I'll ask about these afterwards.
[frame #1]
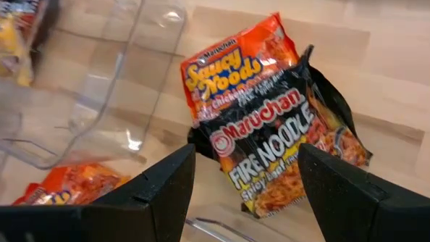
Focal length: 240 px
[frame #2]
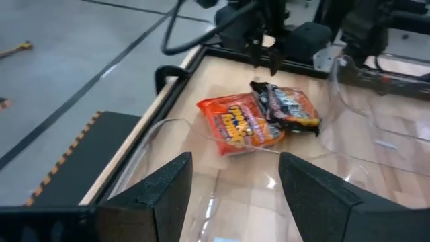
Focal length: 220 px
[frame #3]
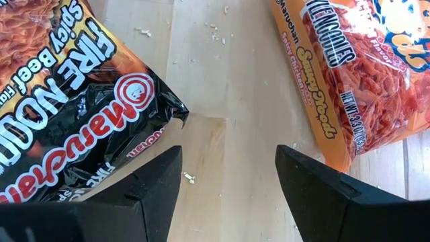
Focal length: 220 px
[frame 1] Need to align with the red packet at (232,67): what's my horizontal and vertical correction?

0.009 meters to the left, 0.017 meters up

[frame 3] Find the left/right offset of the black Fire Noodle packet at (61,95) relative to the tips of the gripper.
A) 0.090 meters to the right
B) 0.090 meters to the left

B) 0.090 meters to the left

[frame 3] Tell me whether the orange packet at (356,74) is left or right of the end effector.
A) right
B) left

A) right

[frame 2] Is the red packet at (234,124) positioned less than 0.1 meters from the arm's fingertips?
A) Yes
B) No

B) No

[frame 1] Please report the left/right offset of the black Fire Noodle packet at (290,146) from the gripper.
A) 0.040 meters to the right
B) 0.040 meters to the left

A) 0.040 meters to the right

